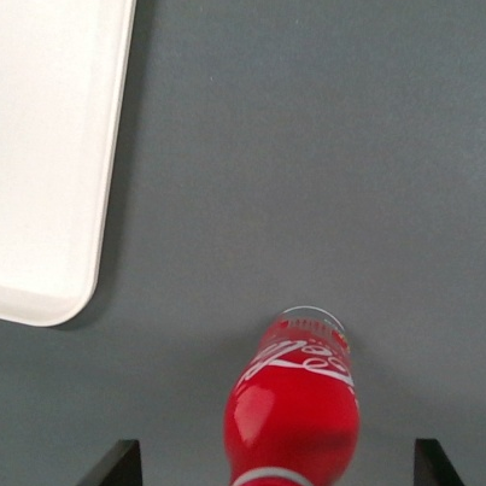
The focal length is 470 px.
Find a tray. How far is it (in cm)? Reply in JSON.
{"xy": [16, 80], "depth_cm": 26.6}
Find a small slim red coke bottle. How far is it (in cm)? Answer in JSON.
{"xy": [292, 408], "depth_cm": 15.4}
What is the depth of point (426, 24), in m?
0.26
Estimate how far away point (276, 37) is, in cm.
26.0
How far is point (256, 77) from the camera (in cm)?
26.3
